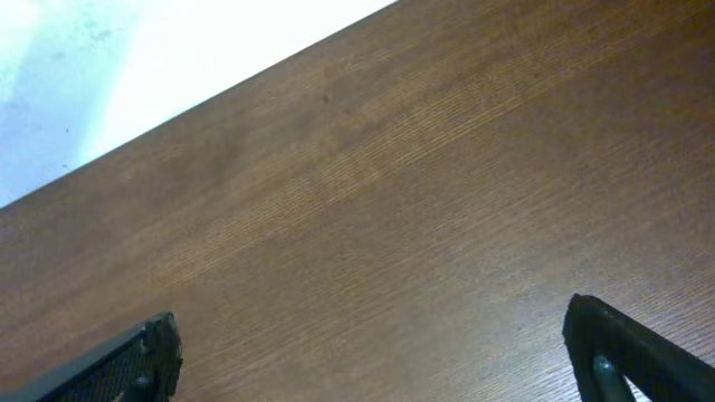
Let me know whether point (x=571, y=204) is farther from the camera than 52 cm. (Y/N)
N.
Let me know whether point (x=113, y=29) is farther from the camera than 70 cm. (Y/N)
N.
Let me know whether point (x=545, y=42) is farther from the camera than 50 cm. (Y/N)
N.
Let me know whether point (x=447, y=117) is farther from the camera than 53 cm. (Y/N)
N.
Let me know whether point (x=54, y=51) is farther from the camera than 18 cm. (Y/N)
Y.
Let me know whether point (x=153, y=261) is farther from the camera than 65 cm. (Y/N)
N.
